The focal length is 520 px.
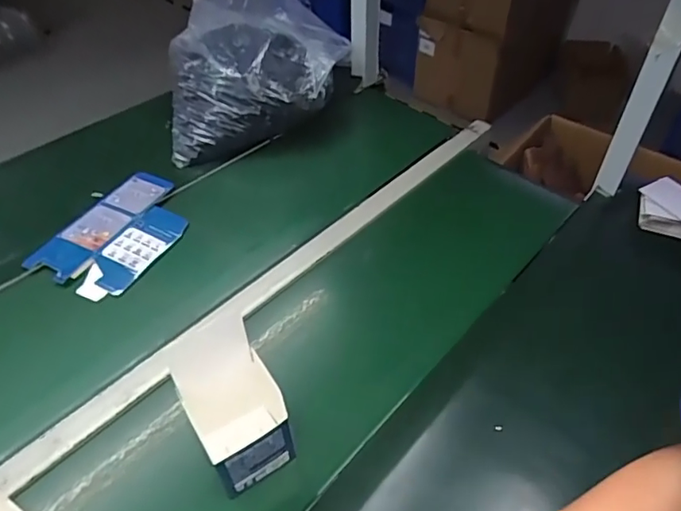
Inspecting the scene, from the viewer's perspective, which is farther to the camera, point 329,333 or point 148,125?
point 148,125

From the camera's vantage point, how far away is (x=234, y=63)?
3.023 ft

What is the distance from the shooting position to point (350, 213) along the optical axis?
2.943 feet

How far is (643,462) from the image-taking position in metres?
0.387

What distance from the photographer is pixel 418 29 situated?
6.971ft

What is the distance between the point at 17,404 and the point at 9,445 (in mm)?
54

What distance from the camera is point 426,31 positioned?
7.003 feet

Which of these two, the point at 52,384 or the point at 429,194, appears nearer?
the point at 52,384

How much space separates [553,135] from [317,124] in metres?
0.756

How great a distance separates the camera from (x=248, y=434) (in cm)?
61.3

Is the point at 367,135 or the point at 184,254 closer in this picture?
the point at 184,254

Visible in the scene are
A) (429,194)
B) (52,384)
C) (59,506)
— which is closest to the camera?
(59,506)

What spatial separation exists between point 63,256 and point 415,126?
0.688m

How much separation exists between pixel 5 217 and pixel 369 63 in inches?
30.53

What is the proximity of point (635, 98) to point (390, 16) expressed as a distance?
1.680 meters

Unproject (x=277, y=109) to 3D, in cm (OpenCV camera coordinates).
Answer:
(-10.9, -25.9, 94.1)

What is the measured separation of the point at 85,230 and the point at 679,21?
914 mm

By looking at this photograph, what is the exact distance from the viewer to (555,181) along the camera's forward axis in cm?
139.6

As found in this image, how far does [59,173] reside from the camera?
3.494ft

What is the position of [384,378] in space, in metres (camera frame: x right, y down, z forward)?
(0.058, 0.161, 0.688)

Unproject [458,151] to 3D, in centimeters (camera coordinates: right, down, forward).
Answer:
(23.7, -20.8, 102.7)

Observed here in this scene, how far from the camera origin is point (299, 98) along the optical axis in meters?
0.949

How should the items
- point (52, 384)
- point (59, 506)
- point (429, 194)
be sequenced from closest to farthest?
1. point (59, 506)
2. point (52, 384)
3. point (429, 194)
